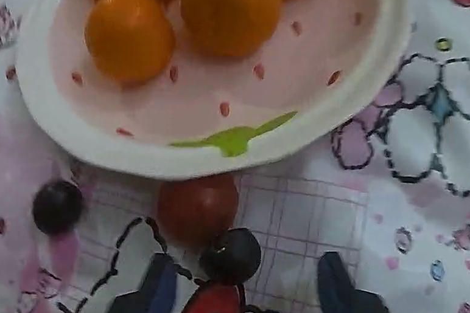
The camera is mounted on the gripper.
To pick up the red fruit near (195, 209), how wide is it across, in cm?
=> 3.2 cm
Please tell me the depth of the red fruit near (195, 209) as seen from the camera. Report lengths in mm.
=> 137 mm
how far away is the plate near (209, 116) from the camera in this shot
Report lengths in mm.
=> 163 mm
